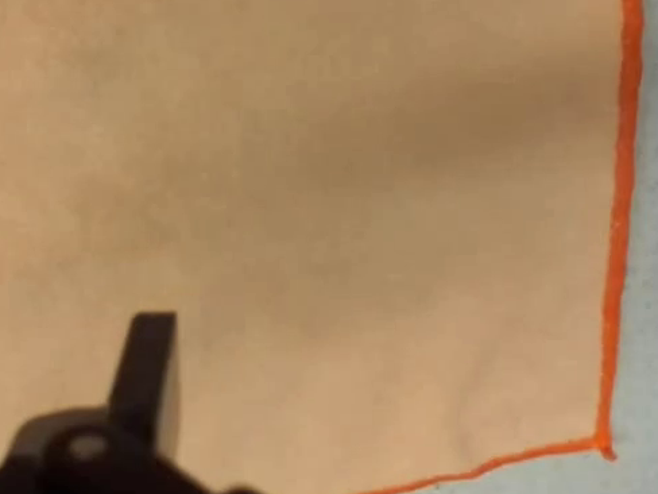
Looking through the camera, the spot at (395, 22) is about 275mm away.
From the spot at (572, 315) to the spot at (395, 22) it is 128mm.
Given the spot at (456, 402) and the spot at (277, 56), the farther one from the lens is the spot at (456, 402).
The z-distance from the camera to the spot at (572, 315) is 346mm.
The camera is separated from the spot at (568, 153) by 311mm.
